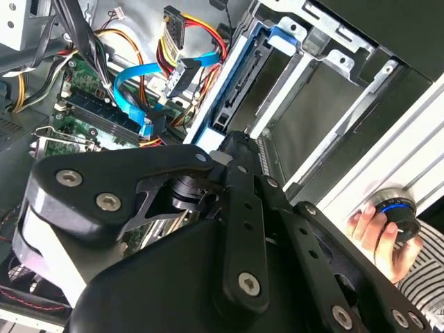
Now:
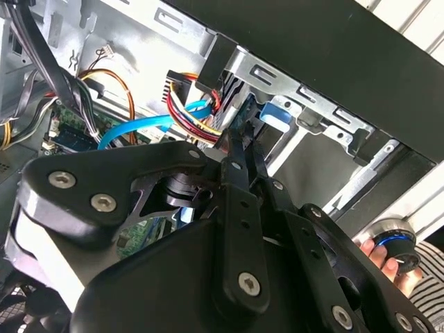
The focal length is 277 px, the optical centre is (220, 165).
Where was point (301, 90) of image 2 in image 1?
[306, 6]
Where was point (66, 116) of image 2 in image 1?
[77, 78]
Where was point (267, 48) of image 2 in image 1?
out of view
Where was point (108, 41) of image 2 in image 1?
[119, 3]
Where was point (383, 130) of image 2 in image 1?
[383, 48]
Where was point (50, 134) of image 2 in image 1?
[63, 95]
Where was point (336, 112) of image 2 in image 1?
[339, 29]
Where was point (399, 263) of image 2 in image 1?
[398, 232]
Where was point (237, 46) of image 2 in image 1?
out of view
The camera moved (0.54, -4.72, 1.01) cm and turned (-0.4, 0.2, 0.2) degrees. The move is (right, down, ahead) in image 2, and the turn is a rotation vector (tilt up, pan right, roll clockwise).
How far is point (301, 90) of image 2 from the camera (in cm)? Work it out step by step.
Match in image 1: (306, 6)
Lens distortion: small
Corrected for the turn = (306, 6) rotated by (0.4, -0.2, -0.2) degrees = (305, 3)
Disparity in y = 3 - 90 = -87 px
Pixels from centre = 3 - 165 = -162 px
Depth = (focal length * move down - pixels from centre * move ahead) / disparity = (277 * (-4.72) - (-162) * 1.01) / (-87) = (-1307.44 - (-163.62)) / (-87) = -1143.82 / (-87) = 13.1 cm
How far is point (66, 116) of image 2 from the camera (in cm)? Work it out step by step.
Match in image 1: (77, 78)
Lens distortion: small
Corrected for the turn = (77, 78) rotated by (0.4, -0.2, -0.2) degrees = (75, 76)
Disparity in y = 76 - 116 = -40 px
Pixels from centre = 76 - 165 = -89 px
Depth = (focal length * move down - pixels from centre * move ahead) / disparity = (277 * (-4.72) - (-89) * 1.01) / (-40) = (-1307.44 - (-89.89)) / (-40) = -1217.55 / (-40) = 30.4 cm
